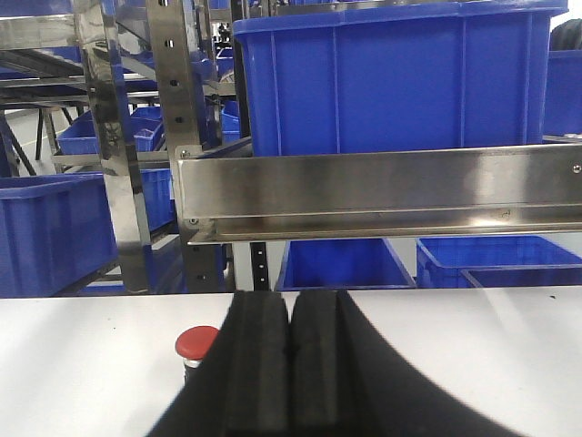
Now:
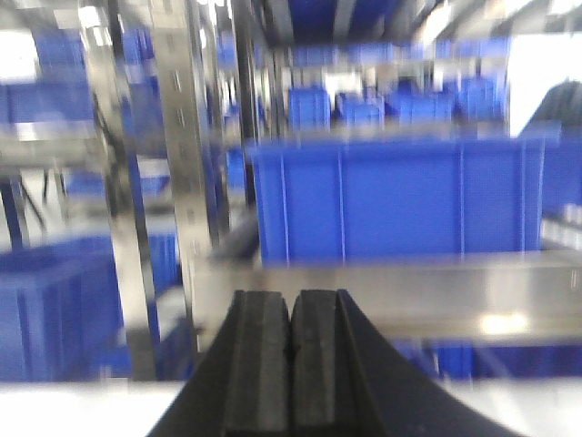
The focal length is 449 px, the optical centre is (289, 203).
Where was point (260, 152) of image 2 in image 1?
[249, 28]
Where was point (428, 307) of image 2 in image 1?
[426, 194]
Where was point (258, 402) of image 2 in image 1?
on the gripper
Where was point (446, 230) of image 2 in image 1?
[446, 112]
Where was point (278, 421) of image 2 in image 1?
on the gripper
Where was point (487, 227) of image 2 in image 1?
[491, 107]
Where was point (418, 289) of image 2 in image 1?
[416, 175]
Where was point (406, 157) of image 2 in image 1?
[406, 28]
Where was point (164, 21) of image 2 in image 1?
out of view
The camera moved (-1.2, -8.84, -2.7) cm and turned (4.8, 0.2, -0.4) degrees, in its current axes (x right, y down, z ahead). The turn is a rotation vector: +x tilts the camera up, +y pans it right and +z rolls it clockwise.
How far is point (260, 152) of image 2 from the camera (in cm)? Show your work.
In image 1: (249, 28)
Lens distortion: small
Without the rotation = (249, 28) rotated by (-4.8, -0.2, 0.4) degrees = (250, 70)
Disparity in y = 70 - 152 = -82 px
Pixels from centre = 70 - 203 = -133 px
Depth = (focal length * move down - pixels from centre * move ahead) / disparity = (449 * (-8.84) - (-133) * (-2.7)) / (-82) = (-3969.16 - 359.1) / (-82) = -4328.26 / (-82) = 52.8 cm
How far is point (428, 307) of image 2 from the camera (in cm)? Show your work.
In image 1: (426, 194)
Lens distortion: small
Without the rotation = (426, 194) rotated by (-4.8, -0.2, 0.4) degrees = (424, 233)
Disparity in y = 233 - 307 = -74 px
Pixels from centre = 233 - 203 = 30 px
Depth = (focal length * move down - pixels from centre * move ahead) / disparity = (449 * (-8.84) - 30 * (-2.7)) / (-74) = (-3969.16 - (-81)) / (-74) = -3888.16 / (-74) = 52.5 cm
